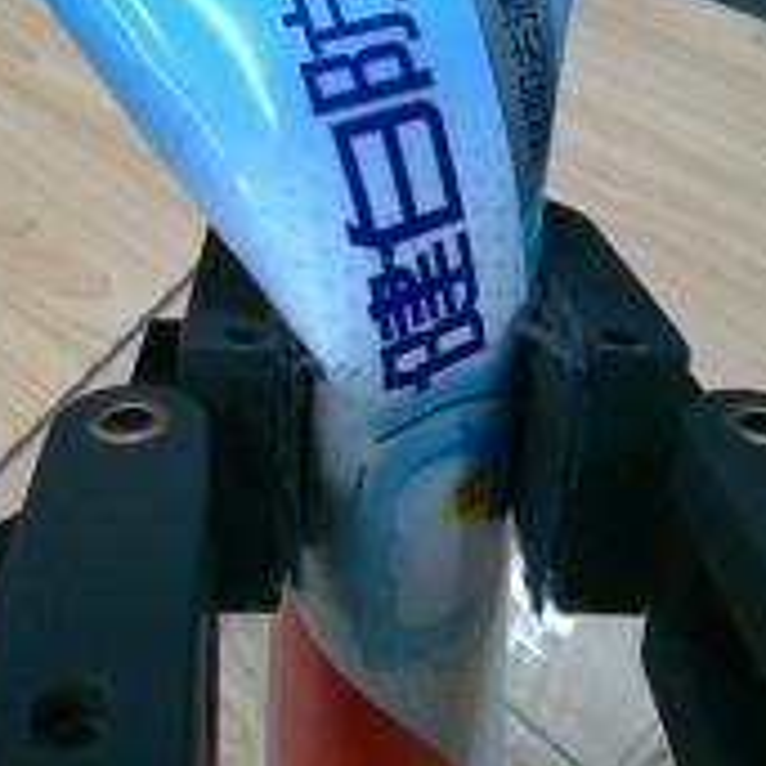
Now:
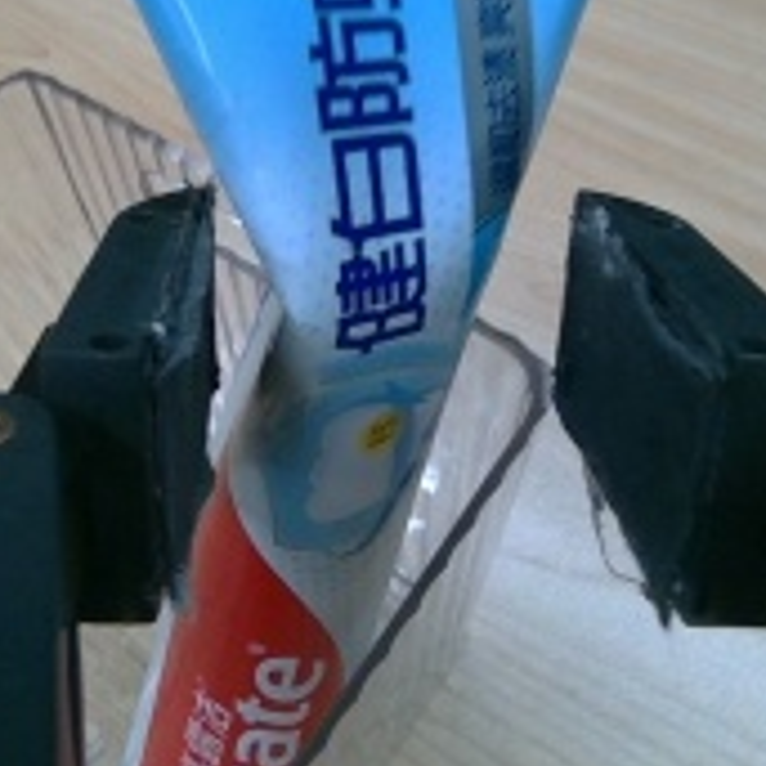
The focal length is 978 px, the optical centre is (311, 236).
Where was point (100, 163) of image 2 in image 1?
hidden
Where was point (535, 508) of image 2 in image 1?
hidden
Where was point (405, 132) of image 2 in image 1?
moved
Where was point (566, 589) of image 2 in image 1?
out of view
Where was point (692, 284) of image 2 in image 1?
on the gripper
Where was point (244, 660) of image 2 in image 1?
out of view
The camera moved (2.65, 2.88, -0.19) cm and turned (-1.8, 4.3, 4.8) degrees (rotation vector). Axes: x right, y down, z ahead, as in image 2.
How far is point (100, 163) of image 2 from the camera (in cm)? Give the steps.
Match in image 1: hidden, so can't triangulate
Estimated depth ≈ 17.6 cm
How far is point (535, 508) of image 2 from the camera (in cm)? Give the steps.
Match in image 1: hidden, so can't triangulate
Estimated depth ≈ 23.4 cm
